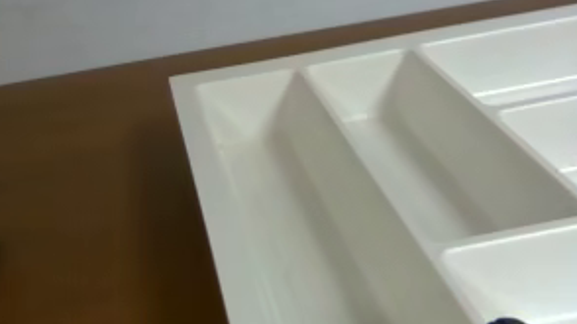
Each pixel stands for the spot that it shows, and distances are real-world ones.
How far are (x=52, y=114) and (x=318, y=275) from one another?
0.285 metres

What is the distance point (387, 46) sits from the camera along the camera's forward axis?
0.476 m

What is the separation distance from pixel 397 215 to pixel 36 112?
13.26 inches

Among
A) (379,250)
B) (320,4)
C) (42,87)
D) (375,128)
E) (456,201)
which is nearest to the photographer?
(379,250)

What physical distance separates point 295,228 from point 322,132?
0.068 metres

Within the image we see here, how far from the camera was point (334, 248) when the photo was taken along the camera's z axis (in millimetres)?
366

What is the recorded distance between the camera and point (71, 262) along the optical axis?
35.9 cm

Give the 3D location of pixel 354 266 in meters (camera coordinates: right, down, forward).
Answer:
(0.033, 0.055, 0.354)

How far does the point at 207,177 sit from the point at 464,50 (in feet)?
0.768

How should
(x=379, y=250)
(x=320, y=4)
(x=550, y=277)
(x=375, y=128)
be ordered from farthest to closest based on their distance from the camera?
1. (x=320, y=4)
2. (x=375, y=128)
3. (x=379, y=250)
4. (x=550, y=277)

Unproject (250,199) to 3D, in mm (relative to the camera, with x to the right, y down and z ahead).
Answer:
(-26, 23, 407)

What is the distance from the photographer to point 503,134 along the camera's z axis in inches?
14.50

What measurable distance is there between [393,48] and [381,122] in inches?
2.13

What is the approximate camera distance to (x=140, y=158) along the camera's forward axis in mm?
449

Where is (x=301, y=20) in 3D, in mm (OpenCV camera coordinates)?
(10, -137, 620)

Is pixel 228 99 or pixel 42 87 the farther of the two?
pixel 42 87

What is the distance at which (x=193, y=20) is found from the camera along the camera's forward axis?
588 millimetres

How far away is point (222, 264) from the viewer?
29.0 centimetres

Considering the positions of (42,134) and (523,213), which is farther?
(42,134)

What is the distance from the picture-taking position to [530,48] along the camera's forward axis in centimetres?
49.6

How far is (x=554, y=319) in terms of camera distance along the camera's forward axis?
31.8 cm

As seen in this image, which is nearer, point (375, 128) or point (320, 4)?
point (375, 128)

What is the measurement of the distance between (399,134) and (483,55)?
91 mm
